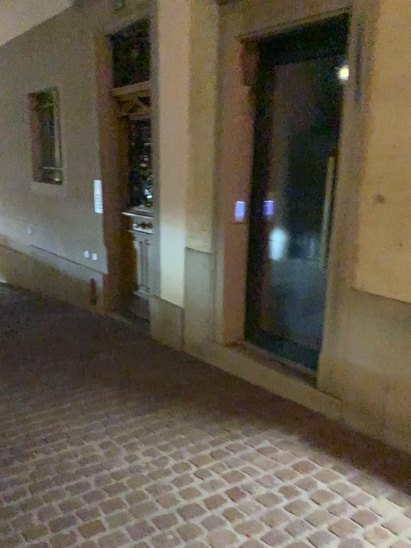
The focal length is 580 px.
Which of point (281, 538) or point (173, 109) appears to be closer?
point (281, 538)

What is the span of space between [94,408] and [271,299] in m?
1.33

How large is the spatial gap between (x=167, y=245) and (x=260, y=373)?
1.39 m

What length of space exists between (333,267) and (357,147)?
2.03 ft

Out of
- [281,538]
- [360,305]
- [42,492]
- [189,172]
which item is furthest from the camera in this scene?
[189,172]

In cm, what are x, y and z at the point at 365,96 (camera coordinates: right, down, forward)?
(77, -85, 280)

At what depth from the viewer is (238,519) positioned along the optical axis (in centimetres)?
221

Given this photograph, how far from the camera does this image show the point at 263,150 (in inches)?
144

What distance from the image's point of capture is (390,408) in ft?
9.15

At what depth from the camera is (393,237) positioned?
8.90 feet

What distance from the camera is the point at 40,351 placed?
14.5 feet

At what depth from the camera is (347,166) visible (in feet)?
9.77

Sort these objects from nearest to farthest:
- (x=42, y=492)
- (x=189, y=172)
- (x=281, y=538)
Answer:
(x=281, y=538) < (x=42, y=492) < (x=189, y=172)

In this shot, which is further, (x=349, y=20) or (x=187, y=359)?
(x=187, y=359)

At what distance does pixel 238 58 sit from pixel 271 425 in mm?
2216

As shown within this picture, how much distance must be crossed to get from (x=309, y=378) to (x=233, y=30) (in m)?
2.17

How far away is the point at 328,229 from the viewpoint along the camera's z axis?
3162mm

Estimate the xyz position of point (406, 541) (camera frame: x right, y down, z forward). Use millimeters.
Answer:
(724, 961, 2053)

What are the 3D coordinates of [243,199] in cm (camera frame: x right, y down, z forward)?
(25, -49, 379)

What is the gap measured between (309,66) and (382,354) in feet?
5.42

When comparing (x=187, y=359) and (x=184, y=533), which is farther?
(x=187, y=359)

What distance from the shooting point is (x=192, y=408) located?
3.29 metres

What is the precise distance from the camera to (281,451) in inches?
108
